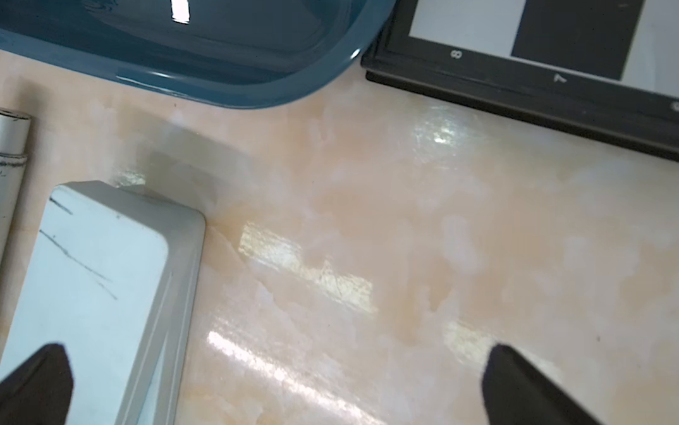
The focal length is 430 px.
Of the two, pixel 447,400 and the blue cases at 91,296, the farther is pixel 447,400.
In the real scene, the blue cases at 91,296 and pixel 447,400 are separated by 6.5 in, point to point.
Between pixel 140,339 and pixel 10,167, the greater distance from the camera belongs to pixel 10,167.
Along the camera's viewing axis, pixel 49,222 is 6.9 in out.
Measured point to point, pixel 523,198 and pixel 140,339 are 6.8 in apart.
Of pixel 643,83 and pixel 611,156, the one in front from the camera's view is pixel 643,83.
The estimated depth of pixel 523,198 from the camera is 7.9 in.
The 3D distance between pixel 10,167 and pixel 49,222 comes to 2.6 in.
